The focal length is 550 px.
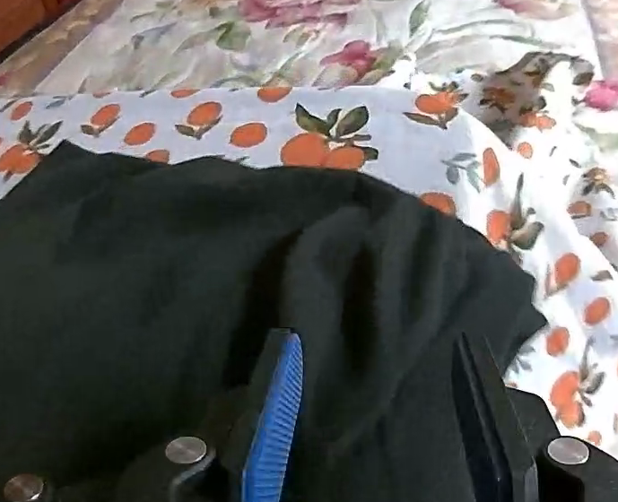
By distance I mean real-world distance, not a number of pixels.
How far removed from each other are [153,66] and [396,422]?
916 millimetres

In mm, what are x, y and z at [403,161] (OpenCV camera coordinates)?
(49, -47, 288)

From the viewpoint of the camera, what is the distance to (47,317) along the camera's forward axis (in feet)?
0.703

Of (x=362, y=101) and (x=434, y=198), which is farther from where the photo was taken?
(x=362, y=101)

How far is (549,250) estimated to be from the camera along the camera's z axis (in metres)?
0.301

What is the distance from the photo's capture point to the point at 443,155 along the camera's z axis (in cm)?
28.5

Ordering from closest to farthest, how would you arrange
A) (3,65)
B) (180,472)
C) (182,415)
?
1. (180,472)
2. (182,415)
3. (3,65)

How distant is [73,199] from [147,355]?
110 millimetres

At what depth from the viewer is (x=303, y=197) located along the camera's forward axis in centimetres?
24.8

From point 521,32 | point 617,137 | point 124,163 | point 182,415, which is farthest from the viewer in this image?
point 521,32

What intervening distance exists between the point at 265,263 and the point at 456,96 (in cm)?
58.4

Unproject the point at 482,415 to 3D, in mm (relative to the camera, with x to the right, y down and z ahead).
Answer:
(28, 28, 88)

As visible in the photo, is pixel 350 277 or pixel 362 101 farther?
pixel 362 101

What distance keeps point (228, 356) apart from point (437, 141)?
17.0 centimetres

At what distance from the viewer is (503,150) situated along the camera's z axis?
0.988 feet

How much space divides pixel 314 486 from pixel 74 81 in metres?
0.985

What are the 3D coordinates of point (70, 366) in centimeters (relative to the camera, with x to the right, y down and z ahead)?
(-9.4, 4.6, 20.0)

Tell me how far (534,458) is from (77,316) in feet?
0.619

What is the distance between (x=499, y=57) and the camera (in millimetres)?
775

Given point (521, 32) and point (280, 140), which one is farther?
point (521, 32)

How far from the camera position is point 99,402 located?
0.190 m

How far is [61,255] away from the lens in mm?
238

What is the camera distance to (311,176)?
0.844 ft
